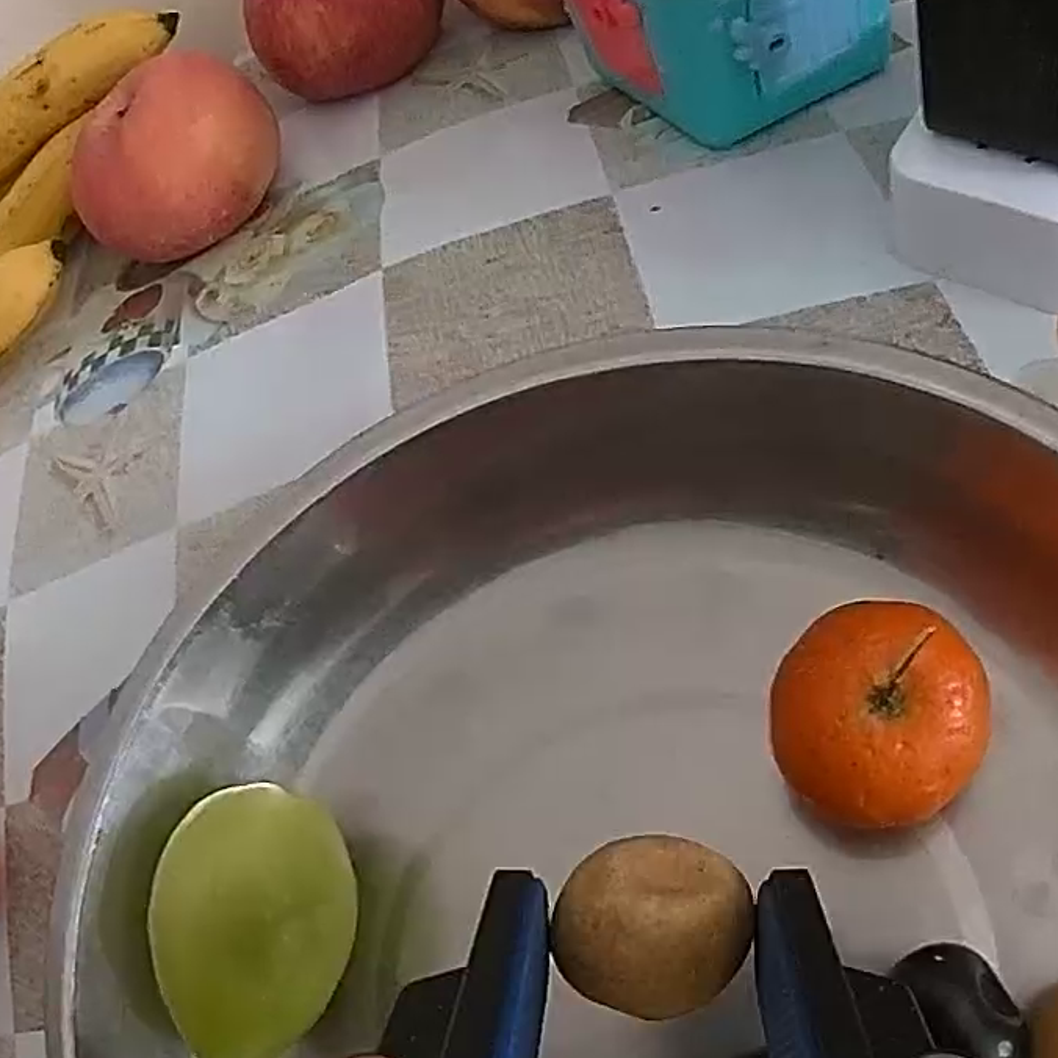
[request] To get to the orange near (875,703), must the green fruit near (257,888) move right or left in the picture?
[reply] right
[request] To reach the steel bowl near (509,633), which way would the orange near (875,703) need to slide across the image, right or left?
[reply] left
[request] Moving the orange near (875,703) toward the green fruit near (257,888): up or down, as seen in the picture?
[reply] down
[request] Would you say the orange near (875,703) is wider than 60 mm? Reply YES or NO.
[reply] NO
[request] Is the green fruit near (257,888) located up or down from the steel bowl near (509,633), as seen in the picture?
[reply] down
